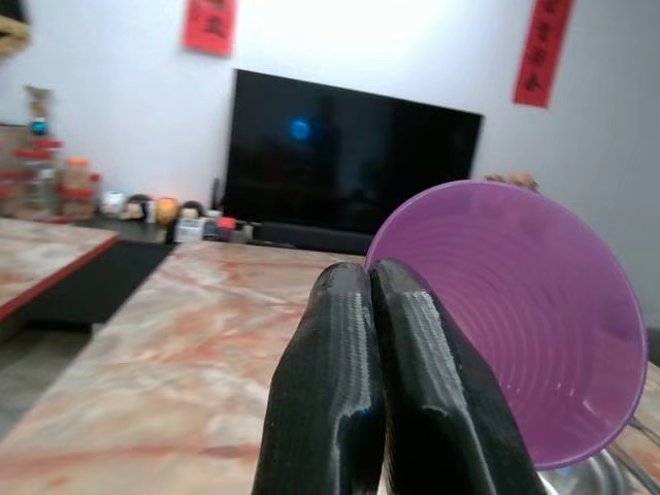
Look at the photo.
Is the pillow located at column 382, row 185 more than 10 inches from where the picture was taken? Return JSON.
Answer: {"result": null}
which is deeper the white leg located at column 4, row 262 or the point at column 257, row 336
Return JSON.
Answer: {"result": null}
